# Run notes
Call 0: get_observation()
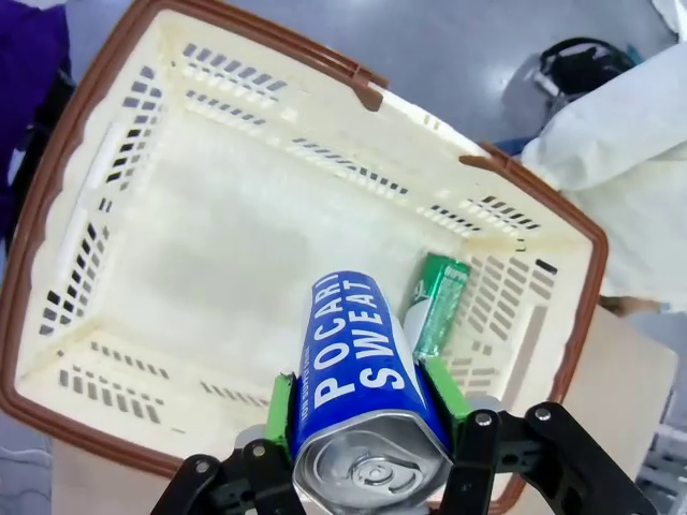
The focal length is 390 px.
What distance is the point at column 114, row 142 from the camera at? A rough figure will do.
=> 21 cm
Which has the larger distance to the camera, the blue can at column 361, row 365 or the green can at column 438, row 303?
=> The green can
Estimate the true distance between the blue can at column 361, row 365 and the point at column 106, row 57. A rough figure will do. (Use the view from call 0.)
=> 20 cm
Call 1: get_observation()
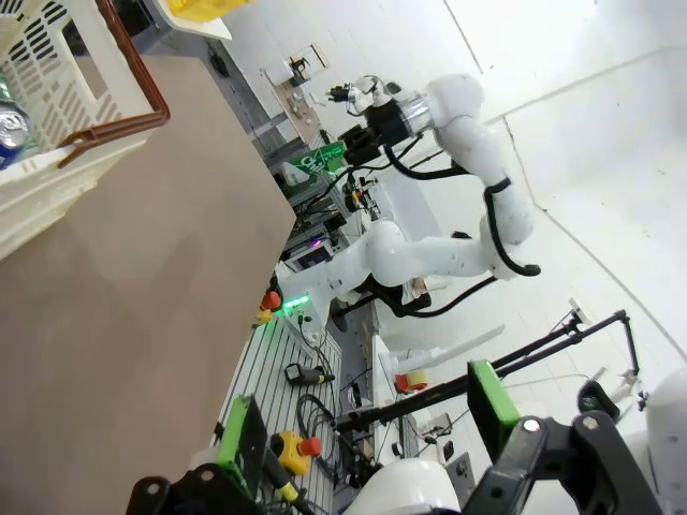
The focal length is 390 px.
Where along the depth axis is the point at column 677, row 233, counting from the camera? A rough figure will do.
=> 258 cm
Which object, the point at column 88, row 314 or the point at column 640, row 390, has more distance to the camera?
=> The point at column 640, row 390
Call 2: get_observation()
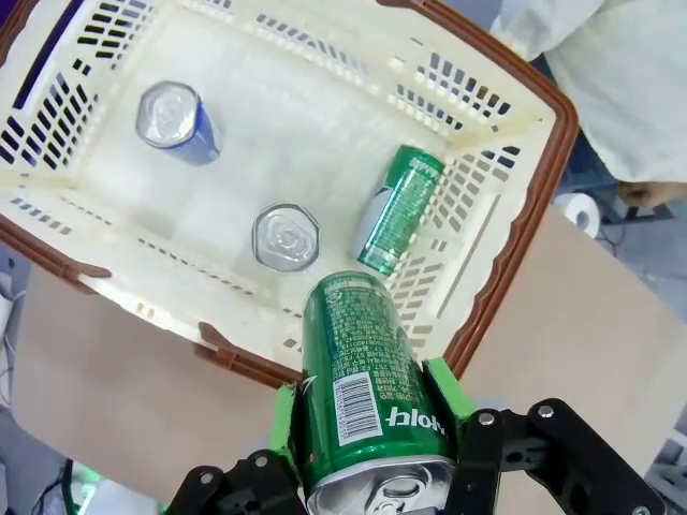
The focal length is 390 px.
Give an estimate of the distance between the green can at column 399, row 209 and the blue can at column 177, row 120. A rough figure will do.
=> 22 cm
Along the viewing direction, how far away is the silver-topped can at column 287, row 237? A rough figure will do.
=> 29 cm
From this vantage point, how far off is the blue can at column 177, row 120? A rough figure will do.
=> 25 cm
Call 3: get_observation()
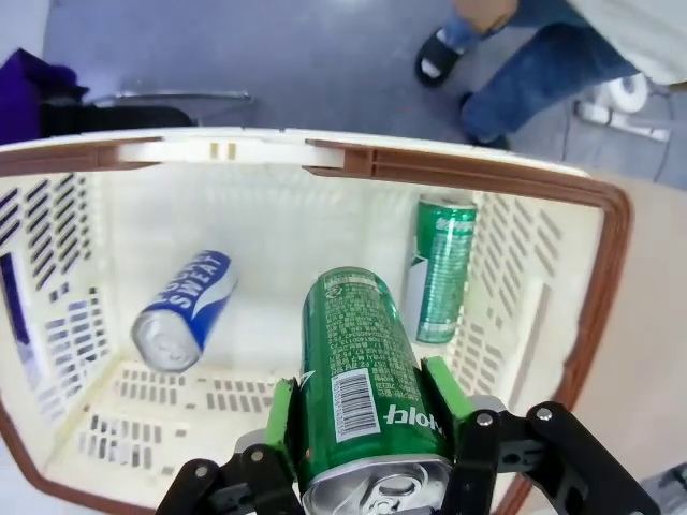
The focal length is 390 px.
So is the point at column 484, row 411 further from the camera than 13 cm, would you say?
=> No
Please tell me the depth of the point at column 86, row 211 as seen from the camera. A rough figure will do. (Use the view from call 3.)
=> 30 cm
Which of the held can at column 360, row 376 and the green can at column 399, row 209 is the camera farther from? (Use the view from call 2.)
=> The green can
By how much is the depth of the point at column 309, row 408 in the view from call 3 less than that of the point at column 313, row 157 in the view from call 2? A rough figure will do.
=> 27 cm
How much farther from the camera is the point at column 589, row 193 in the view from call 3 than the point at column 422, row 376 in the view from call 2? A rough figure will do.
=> 2 cm
